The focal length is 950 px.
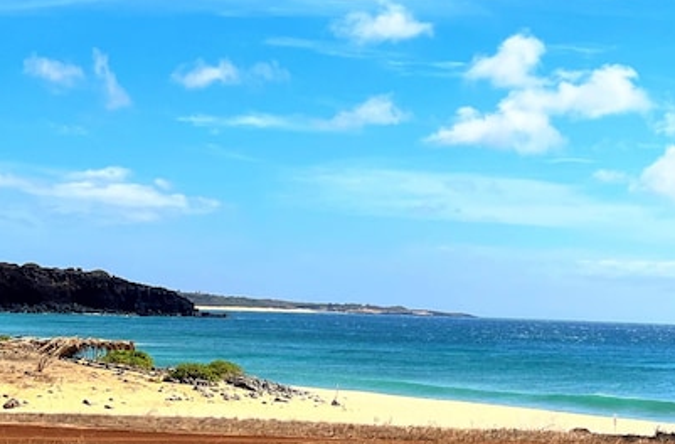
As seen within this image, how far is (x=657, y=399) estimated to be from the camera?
202 feet

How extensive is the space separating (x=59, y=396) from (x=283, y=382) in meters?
26.8

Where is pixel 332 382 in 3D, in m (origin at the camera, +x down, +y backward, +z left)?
(11.02, -65.01, 0.34)

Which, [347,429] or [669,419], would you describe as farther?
[669,419]

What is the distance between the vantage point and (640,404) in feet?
188

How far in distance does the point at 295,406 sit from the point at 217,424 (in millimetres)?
15661

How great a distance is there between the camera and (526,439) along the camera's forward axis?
23.0 m

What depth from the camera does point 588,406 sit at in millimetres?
55083

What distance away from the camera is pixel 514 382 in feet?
235

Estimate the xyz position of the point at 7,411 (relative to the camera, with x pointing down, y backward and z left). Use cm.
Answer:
(640, -3214, 1113)

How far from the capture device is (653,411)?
54.2 meters

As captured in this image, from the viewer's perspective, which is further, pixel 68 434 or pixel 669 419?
pixel 669 419

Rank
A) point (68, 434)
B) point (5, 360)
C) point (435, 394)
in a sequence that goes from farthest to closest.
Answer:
1. point (435, 394)
2. point (5, 360)
3. point (68, 434)

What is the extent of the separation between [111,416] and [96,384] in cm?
1337

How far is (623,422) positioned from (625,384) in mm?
33262

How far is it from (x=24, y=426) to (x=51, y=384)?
15.5 metres

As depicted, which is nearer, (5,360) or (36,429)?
(36,429)

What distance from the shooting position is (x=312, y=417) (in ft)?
119

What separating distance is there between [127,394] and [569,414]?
21177 millimetres

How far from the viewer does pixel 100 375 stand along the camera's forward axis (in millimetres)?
43884

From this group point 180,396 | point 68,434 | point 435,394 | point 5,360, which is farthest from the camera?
point 435,394

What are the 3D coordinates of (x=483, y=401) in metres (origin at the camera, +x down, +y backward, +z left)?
(10.55, -55.71, -8.61)

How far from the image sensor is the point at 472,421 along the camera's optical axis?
1514 inches
